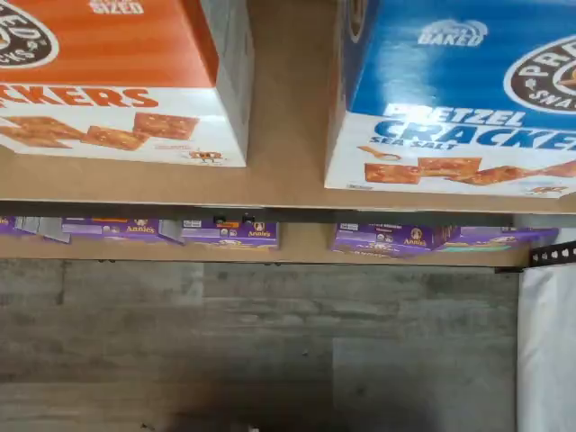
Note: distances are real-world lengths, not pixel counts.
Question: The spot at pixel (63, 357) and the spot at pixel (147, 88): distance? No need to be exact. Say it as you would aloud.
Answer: Nine hundred fifty-eight millimetres

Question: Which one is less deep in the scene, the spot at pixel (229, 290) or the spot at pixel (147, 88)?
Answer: The spot at pixel (147, 88)

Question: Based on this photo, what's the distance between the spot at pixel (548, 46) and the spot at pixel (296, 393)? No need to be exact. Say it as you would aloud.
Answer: Nine hundred forty-seven millimetres

